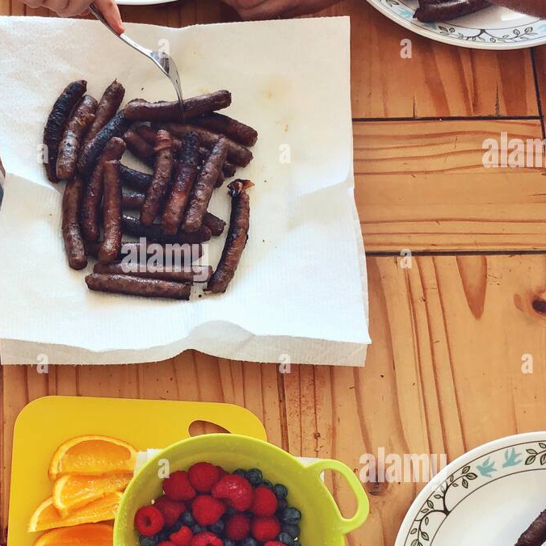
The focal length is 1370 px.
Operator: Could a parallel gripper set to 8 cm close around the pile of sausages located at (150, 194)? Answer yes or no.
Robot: No
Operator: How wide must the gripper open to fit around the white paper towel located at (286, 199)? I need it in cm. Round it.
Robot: 27 cm
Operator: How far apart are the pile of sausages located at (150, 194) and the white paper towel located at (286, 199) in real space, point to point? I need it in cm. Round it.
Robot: 11 cm
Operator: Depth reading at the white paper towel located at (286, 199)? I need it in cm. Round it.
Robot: 108 cm
